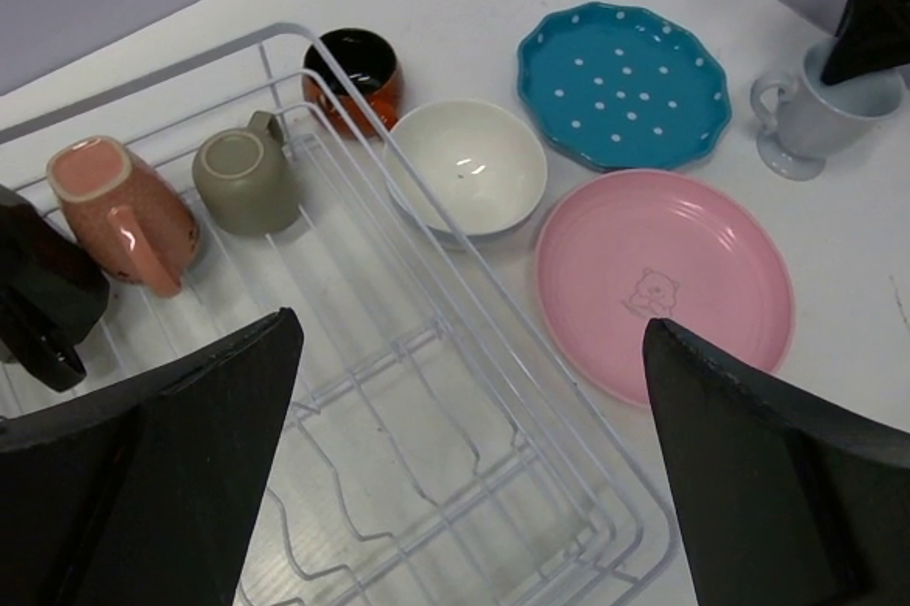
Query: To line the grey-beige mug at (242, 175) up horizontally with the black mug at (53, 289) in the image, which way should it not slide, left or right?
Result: right
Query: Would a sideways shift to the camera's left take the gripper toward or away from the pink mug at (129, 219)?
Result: toward
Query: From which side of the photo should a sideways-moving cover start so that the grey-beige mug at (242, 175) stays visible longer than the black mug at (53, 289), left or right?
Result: left
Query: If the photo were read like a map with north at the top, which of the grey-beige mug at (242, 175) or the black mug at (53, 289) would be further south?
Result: the black mug
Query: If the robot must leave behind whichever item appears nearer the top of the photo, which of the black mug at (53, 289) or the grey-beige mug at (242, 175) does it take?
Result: the black mug
